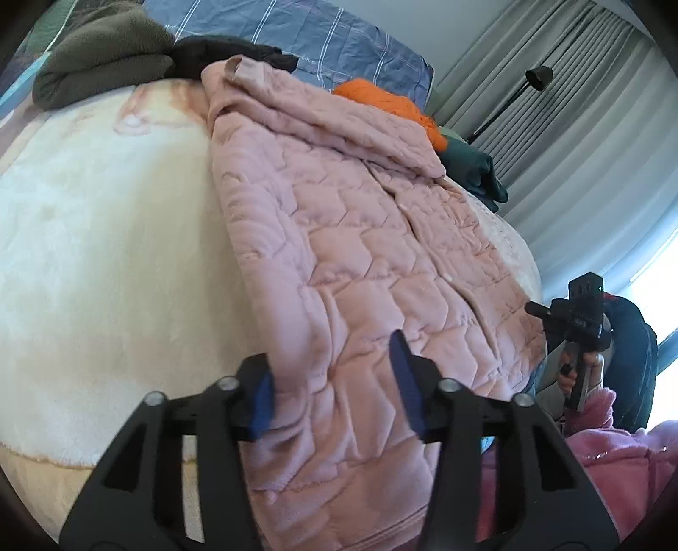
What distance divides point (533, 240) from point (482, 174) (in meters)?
0.839

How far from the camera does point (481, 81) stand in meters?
1.194

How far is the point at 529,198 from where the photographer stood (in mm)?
1110

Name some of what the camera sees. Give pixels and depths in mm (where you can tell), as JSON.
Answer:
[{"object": "floor lamp", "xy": [538, 78]}, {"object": "orange jacket", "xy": [390, 101], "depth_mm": 604}, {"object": "olive fleece", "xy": [101, 55]}, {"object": "dark green garment", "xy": [474, 165], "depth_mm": 601}, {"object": "pink quilted garment", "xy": [360, 254], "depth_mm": 198}]

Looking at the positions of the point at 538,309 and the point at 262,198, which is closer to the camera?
the point at 262,198

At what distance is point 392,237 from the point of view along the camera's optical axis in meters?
0.236

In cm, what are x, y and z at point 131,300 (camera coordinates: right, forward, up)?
(-11.6, 11.1, -1.7)

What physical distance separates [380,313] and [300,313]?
0.212 feet

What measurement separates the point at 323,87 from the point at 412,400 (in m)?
1.113

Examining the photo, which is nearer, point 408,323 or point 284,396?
point 284,396

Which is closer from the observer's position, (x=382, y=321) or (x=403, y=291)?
(x=382, y=321)

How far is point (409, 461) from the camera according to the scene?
0.108 meters

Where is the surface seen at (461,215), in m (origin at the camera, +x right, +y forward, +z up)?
(0.197, 0.383, 0.088)

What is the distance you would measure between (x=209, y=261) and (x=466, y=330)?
210 mm

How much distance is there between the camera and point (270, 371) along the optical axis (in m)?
0.093

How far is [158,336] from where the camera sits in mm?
111

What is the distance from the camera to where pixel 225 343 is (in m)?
0.129

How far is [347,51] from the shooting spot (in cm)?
90.2
